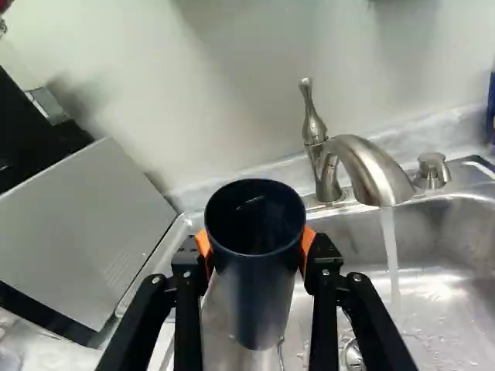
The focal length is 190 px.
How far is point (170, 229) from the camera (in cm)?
58.3
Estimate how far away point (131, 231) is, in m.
0.470
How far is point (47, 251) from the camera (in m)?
0.319
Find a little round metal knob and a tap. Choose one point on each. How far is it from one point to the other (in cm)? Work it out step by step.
Little round metal knob: at (431, 170), depth ≈ 34.9 cm
Tap: at (371, 167), depth ≈ 18.6 cm
Difference across the image ≈ 22.3 cm
Depth difference = 34.9 - 18.6 = 16.3 cm
Straight-line distance = √(difference across the image² + depth difference²) = √(22.3² + 16.3²) = 27.6 cm
